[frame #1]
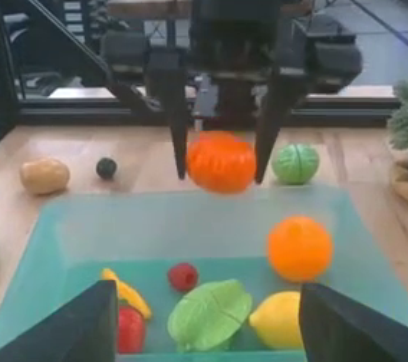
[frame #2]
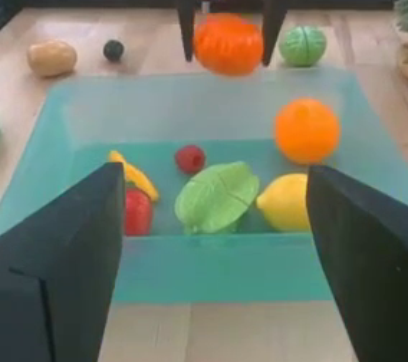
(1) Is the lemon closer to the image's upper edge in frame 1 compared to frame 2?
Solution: no
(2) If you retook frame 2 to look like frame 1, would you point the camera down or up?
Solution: up
